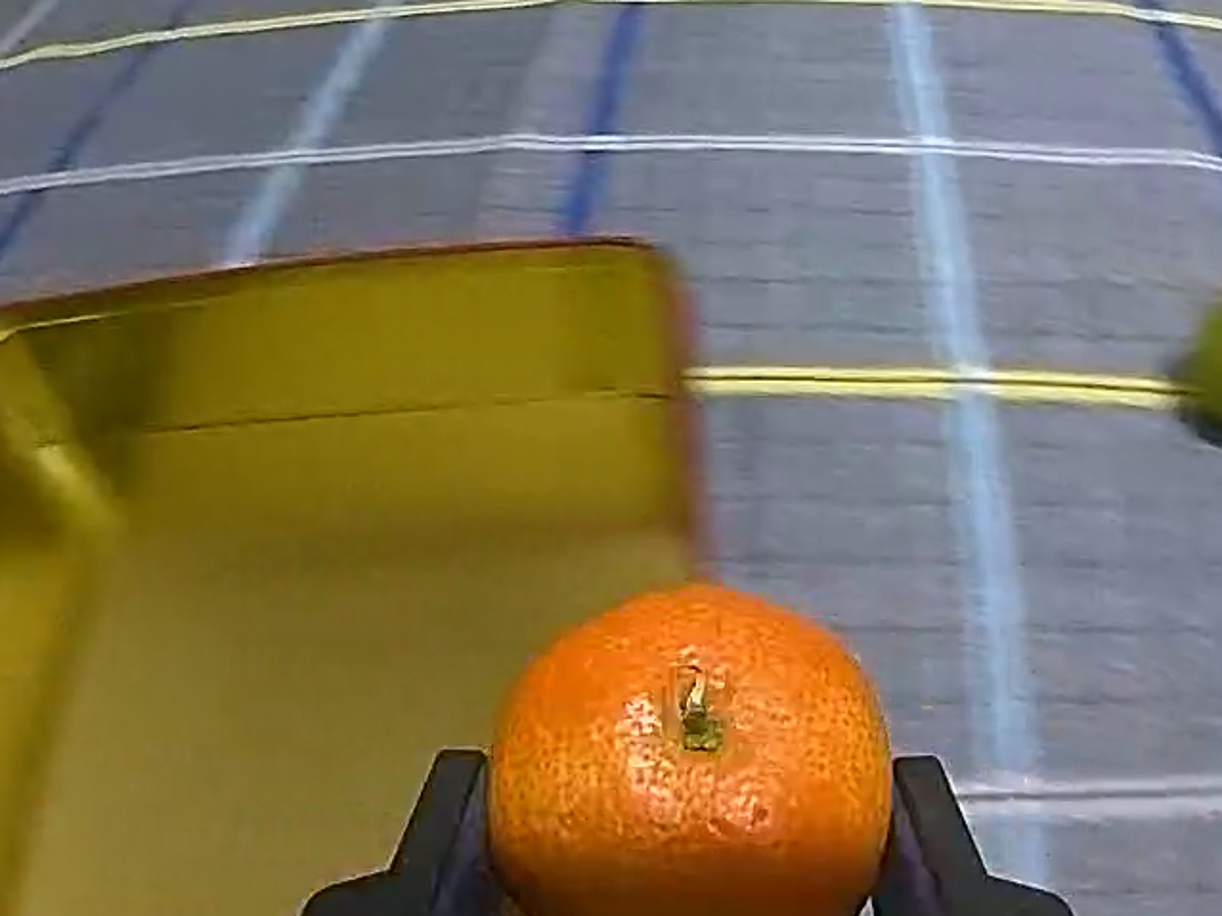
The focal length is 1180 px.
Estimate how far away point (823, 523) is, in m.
0.26
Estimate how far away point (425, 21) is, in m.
0.43
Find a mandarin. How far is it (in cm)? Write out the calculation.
Location: (693, 758)
Edges: (488, 791), (888, 791)
Span in pixels = 888 - 488 = 400 px
Real span ≈ 3.7 cm
Distance from the camera = focal length × real span / span in pixels = 1180 × 3.7 / 400 = 10.9 cm
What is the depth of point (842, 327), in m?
0.30
